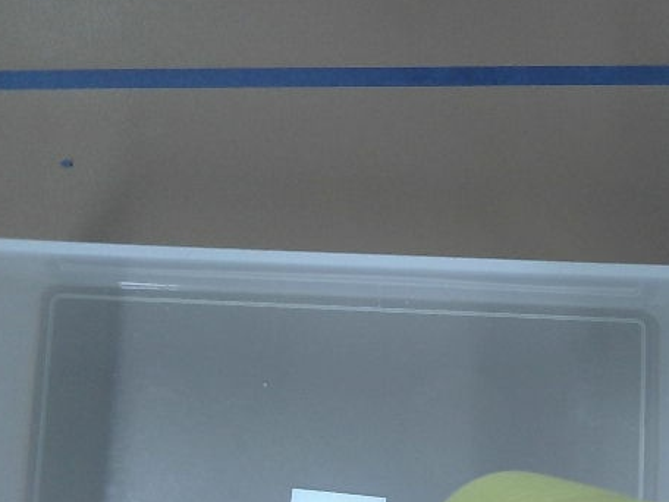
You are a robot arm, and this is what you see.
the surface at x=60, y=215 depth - 0.353 meters
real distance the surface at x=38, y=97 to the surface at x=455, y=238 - 0.223 meters
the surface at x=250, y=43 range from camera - 0.353 meters
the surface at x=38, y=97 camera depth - 0.361 meters
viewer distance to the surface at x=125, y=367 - 0.339 meters
